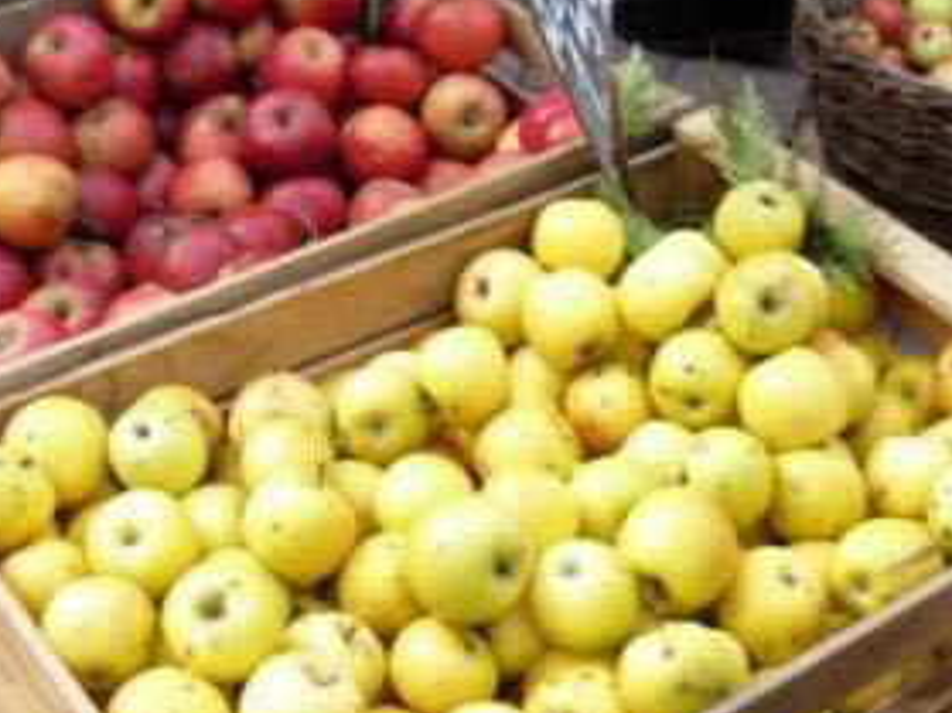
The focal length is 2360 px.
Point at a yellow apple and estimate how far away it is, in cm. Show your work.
Pixel: (680, 673)
Edge pixels: (619, 694), (745, 649)
Size in the image = sqrt((745 - 619)^2 + (694 - 649)^2) = 134 px
Real size ≈ 6.8 cm
Distance from the camera = focal length * real size / size in the image = 2360 * 6.8 / 134 = 119.8 cm
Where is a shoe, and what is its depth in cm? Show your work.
Pixel: (708, 22)
Edge pixels: (615, 15), (789, 28)
Size in the image = sqrt((789 - 615)^2 + (28 - 15)^2) = 174 px
Real size ≈ 18.6 cm
Distance from the camera = focal length * real size / size in the image = 2360 * 18.6 / 174 = 252.3 cm
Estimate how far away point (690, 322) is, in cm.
137.8
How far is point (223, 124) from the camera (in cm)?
159.4
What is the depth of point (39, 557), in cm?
125.6
